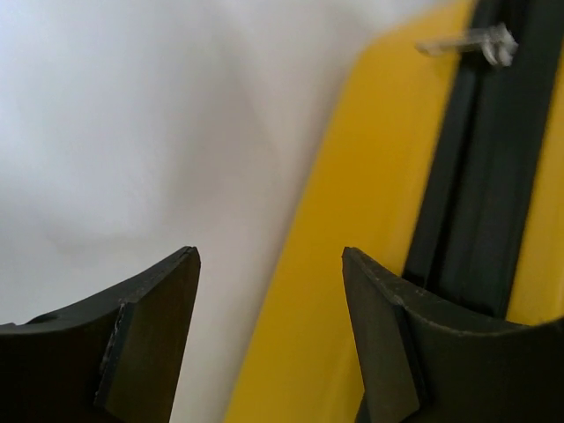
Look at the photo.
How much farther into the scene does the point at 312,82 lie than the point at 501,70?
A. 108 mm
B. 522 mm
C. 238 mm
A.

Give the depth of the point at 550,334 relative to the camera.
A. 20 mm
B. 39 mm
B.

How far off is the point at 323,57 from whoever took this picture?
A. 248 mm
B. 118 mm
A.

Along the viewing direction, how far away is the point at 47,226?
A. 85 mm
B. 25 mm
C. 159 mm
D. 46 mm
C.

